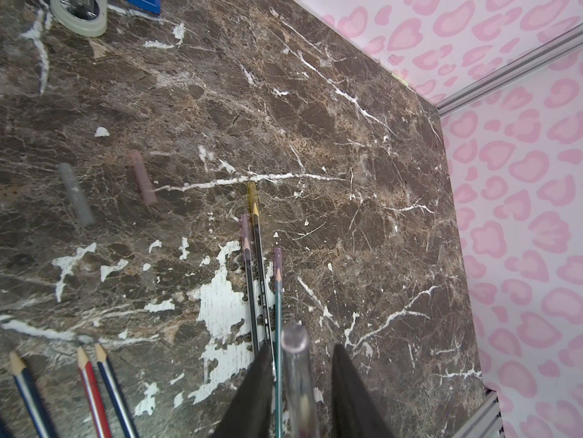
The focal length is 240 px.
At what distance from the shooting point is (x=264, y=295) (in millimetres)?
272

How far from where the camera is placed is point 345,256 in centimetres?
36.5

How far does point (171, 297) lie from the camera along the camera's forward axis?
228mm

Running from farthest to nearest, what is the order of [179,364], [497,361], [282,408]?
[497,361], [282,408], [179,364]

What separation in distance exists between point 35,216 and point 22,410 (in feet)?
0.40

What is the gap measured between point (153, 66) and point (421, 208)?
0.52 meters

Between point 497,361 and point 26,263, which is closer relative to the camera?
point 26,263

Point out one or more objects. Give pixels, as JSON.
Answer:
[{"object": "clear cap", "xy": [295, 339]}]

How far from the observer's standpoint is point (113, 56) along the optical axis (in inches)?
9.31

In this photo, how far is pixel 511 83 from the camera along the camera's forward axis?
602mm

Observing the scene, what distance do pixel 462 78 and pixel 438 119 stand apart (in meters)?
0.10

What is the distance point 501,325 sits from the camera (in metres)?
0.59

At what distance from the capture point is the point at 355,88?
1.512ft

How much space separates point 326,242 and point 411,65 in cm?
50.8

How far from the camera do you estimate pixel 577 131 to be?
1.666ft

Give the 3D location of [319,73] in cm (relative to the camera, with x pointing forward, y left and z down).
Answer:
(40.6, -4.7, -22.7)

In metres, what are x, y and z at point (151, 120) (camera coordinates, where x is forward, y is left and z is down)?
(0.245, 0.136, -0.090)

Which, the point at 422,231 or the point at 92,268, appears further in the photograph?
the point at 422,231
